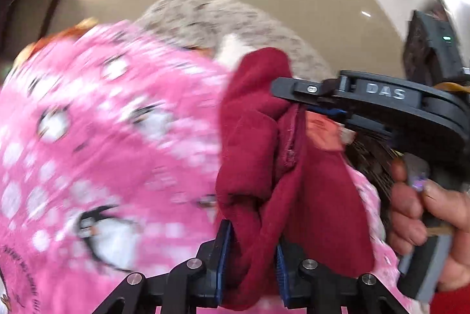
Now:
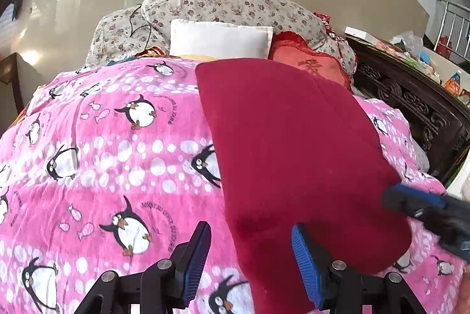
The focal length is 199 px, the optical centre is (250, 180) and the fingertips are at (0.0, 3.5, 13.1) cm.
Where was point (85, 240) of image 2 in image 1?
[177, 207]
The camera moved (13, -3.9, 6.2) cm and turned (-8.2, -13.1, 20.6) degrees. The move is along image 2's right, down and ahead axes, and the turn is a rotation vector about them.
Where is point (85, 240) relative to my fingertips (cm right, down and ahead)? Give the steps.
Match in image 1: (177, 207)
Lens distortion: too large to triangulate
Depth ≈ 12.7 cm
Right of the camera ≈ -14.9 cm
Down from the camera ≈ 5.4 cm
Offset = (right, down, depth) − fingertips = (-14.9, 5.4, 12.7) − (0.0, 3.5, 13.1) = (-14.9, 1.9, -0.4) cm
Between the fingers? no
